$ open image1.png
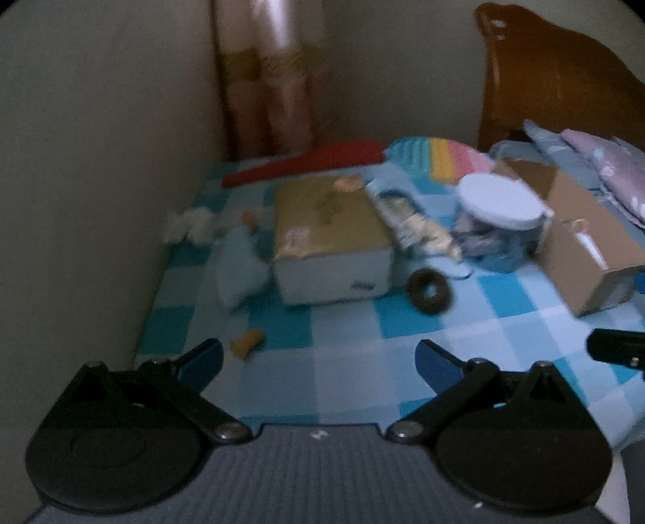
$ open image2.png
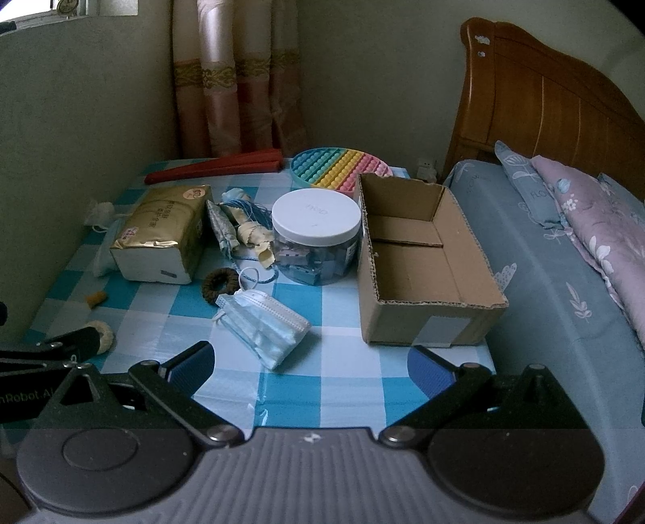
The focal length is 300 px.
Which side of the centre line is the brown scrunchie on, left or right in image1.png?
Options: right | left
right

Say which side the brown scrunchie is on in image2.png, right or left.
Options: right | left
left

